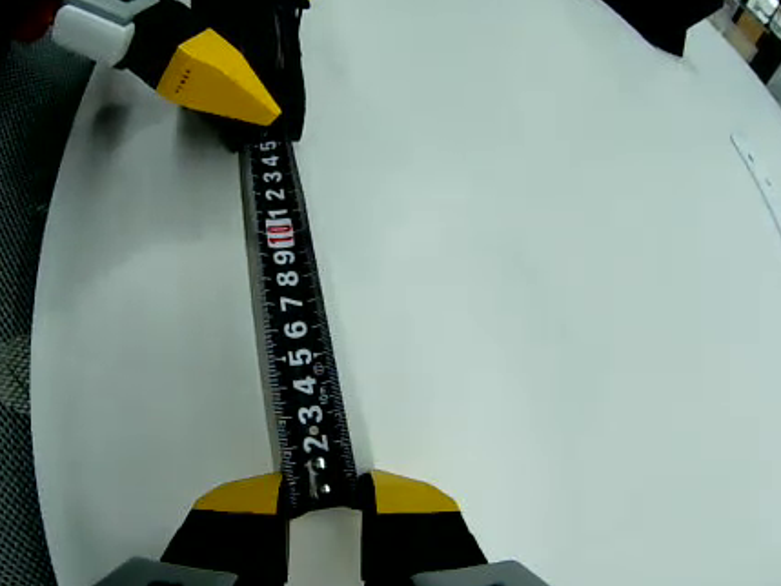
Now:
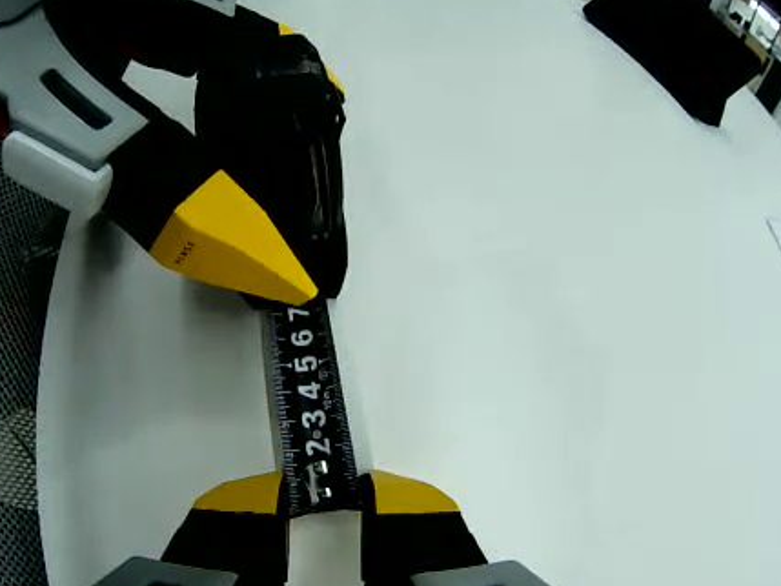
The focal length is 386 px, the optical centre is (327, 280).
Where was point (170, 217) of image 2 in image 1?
[174, 52]
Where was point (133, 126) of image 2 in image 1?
[150, 2]
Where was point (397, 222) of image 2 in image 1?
[357, 94]
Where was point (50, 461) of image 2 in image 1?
[48, 307]
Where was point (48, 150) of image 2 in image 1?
[91, 14]
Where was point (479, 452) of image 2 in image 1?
[432, 261]
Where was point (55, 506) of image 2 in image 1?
[48, 349]
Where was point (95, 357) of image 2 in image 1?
[98, 212]
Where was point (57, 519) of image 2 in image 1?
[48, 361]
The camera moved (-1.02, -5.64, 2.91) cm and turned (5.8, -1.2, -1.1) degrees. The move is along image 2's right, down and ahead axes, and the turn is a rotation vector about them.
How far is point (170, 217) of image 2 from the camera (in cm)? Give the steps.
Same point in image 1: (174, 52)
Lens distortion: too large to triangulate
Estimated depth: about 9.7 cm
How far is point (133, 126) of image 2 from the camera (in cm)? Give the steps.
Same point in image 1: (150, 2)
Lens distortion: too large to triangulate
Estimated depth: about 9.4 cm
